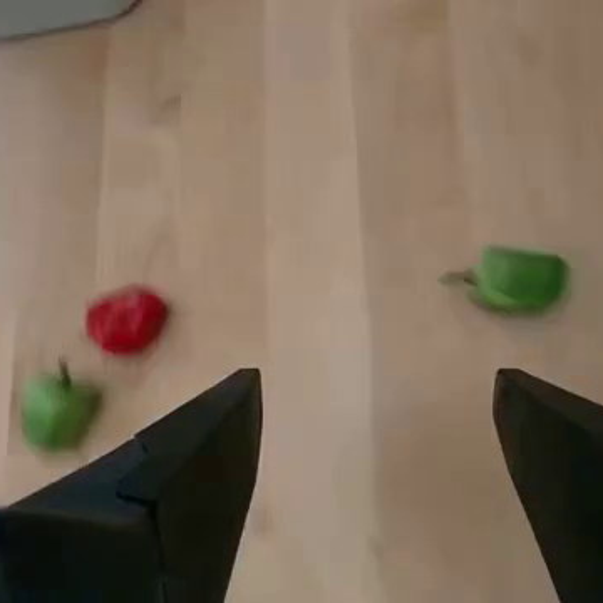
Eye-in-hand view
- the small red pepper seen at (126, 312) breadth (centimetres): 3.5
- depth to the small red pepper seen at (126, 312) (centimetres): 25.1
